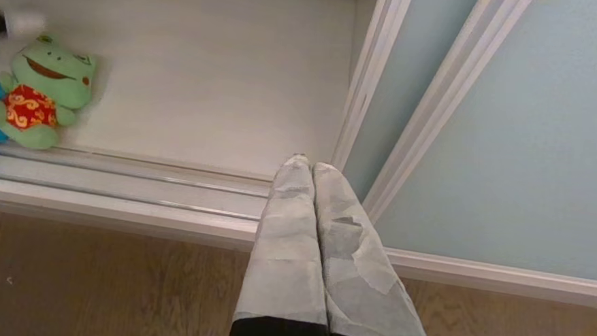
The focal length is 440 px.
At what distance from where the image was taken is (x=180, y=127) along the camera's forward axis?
77.5 cm

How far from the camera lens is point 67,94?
0.709 m

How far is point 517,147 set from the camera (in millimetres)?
429

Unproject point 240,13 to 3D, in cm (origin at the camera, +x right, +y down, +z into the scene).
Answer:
(-12.1, -31.6, 91.0)

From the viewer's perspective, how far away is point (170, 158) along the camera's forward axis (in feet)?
2.450

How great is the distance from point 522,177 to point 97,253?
2.158 ft

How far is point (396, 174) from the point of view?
48.8cm

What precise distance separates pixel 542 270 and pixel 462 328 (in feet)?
0.541

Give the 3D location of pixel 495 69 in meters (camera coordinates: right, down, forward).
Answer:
(0.147, -0.074, 0.343)

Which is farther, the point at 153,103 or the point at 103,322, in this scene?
the point at 153,103

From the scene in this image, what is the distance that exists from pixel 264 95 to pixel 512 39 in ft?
1.813

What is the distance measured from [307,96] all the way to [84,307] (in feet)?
1.776

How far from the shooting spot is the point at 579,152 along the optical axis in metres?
0.426

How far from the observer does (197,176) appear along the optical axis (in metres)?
0.744

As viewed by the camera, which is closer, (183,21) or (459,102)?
(459,102)

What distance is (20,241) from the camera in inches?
28.43

